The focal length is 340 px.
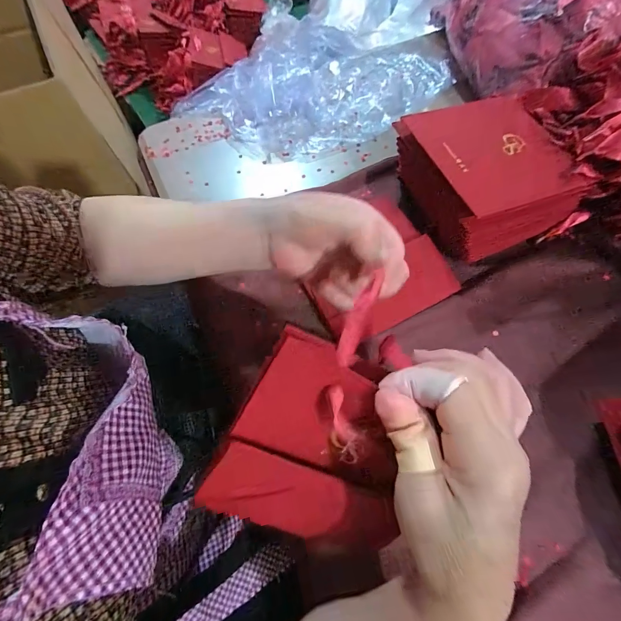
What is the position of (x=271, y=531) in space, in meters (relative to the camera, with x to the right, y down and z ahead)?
(-0.052, 0.294, 0.447)

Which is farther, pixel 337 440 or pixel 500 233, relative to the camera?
pixel 500 233

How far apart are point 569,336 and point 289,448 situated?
0.931ft

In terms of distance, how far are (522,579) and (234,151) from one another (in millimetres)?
511

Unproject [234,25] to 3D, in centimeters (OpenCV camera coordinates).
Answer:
(-19.3, -72.7, 85.7)

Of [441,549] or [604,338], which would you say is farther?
[604,338]

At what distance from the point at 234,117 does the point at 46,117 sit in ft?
0.741

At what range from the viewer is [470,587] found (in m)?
0.149

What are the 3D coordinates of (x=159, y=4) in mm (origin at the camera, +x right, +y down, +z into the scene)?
(-436, -884, 971)

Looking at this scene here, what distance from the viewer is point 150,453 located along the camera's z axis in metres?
0.260

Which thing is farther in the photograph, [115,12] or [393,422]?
[115,12]

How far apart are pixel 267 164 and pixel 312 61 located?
0.679 ft

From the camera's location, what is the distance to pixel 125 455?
9.31 inches

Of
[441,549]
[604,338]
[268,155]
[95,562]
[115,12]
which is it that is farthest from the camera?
[115,12]

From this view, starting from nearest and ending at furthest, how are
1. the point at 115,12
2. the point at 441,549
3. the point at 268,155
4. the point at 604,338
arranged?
the point at 441,549 < the point at 604,338 < the point at 268,155 < the point at 115,12

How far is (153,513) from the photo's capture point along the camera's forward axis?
24.9 cm

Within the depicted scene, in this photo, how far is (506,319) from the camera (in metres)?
0.329

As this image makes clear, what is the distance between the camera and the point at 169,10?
0.952 metres

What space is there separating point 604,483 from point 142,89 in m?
1.158

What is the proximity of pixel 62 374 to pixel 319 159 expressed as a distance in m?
0.354

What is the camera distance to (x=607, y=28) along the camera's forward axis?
349 mm

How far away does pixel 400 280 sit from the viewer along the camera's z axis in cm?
24.8

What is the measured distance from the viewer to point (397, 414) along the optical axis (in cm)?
17.5
